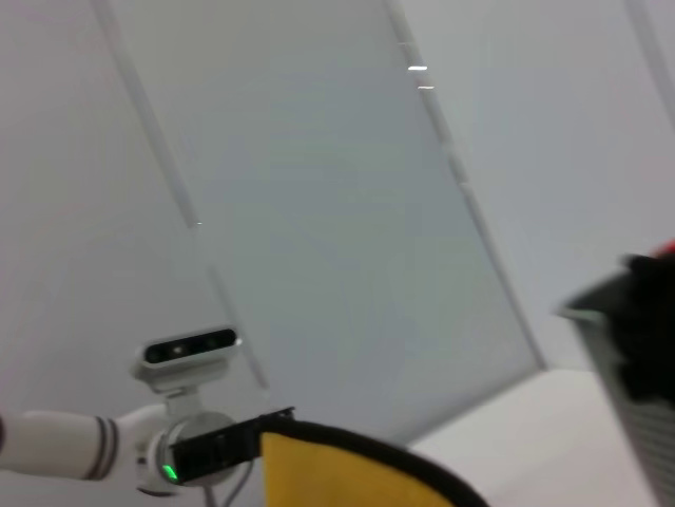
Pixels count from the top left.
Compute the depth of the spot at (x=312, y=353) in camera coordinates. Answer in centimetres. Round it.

About 88 centimetres from the camera.

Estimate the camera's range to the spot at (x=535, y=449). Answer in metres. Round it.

Close to 0.75 metres.

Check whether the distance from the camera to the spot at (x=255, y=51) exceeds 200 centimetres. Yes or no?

no

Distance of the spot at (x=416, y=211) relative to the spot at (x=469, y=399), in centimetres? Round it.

The distance is about 29 centimetres.

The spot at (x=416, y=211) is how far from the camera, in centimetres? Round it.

Its depth is about 93 centimetres.

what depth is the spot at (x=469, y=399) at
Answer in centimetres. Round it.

The depth is 94 centimetres.

